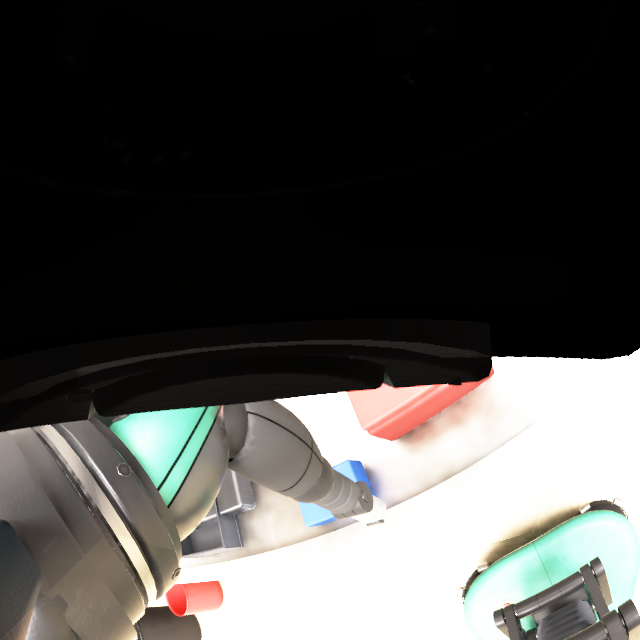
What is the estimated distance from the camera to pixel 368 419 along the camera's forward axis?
0.31m

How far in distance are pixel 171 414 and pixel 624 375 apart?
0.37m

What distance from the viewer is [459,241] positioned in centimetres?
3.0

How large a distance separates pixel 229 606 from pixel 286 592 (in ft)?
1.59

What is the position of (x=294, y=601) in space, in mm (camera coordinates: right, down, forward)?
(-120, 1323, 1048)

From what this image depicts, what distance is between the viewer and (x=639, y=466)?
564 mm

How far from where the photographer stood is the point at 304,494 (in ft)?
0.36

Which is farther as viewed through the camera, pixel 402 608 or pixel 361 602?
pixel 361 602

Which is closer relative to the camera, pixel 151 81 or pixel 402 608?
pixel 151 81

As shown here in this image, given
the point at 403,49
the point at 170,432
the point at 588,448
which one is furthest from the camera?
the point at 588,448

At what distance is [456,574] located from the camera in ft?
2.58

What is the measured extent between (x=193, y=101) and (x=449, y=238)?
38 mm

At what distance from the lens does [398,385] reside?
0.02m

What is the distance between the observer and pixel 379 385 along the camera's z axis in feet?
0.06

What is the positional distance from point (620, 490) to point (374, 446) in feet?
3.40

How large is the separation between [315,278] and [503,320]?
0.02 m

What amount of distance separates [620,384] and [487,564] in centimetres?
84.2

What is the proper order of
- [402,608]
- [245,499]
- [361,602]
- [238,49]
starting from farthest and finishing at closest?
[361,602] → [402,608] → [245,499] → [238,49]

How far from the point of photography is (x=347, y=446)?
1.269ft

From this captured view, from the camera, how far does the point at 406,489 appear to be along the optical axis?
31.5 centimetres

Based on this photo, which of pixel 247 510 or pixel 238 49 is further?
pixel 247 510

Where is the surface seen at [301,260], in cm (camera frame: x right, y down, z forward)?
(-0.2, -0.8, 4.0)

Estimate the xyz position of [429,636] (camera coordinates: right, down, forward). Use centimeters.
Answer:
(41.0, 118.6, 68.8)
